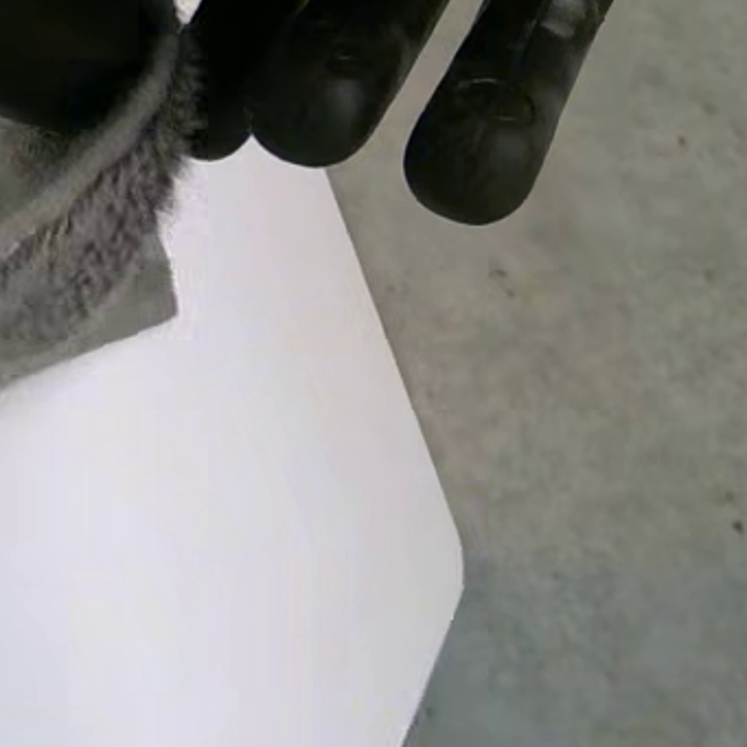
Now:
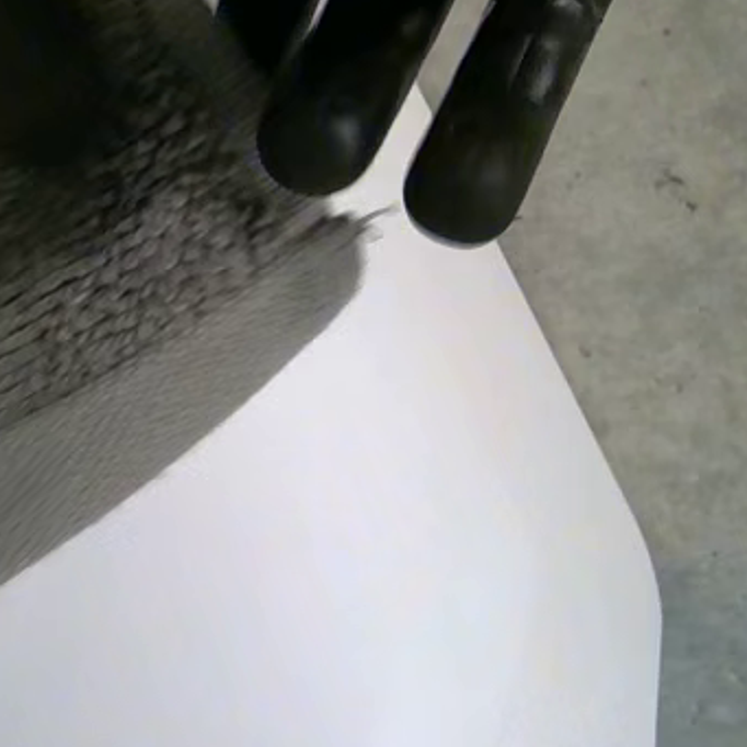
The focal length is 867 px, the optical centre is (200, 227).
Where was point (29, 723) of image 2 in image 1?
[33, 507]
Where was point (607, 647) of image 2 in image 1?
[405, 597]
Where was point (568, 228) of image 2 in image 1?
[425, 299]
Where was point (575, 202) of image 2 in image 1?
[431, 280]
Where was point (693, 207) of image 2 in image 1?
[511, 293]
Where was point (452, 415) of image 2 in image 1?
[308, 415]
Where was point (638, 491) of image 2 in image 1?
[459, 502]
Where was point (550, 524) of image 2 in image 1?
[375, 505]
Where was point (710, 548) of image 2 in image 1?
[506, 550]
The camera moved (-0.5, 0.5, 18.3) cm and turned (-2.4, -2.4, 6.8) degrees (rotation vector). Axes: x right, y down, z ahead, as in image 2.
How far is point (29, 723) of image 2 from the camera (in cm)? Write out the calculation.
In image 1: (33, 507)
Lens distortion: small
Corrected for the turn = (33, 507) rotated by (2.4, 2.4, -6.8) degrees = (104, 481)
Shift in y = 481 - 723 = -242 px
Pixels from centre = 481 - 227 = 254 px
Depth = (focal length × move down - pixels from centre × move ahead) / shift = (867 × 0.5 - 254 × 18.3) / (-242) = (433.5 - 4648.2) / (-242) = -4214.7 / (-242) = 17.4 cm
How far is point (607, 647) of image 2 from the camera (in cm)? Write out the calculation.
In image 1: (405, 597)
Lens distortion: small
Corrected for the turn = (405, 597) rotated by (2.4, 2.4, -6.8) degrees = (480, 530)
Shift in x = 480 - 607 = -127 px
Pixels from centre = 480 - 200 = 280 px
Depth = (focal length × move right - pixels from centre × move ahead) / shift = (867 × (-0.5) - 280 × 18.3) / (-127) = (-433.5 - 5124) / (-127) = -5557.5 / (-127) = 43.8 cm
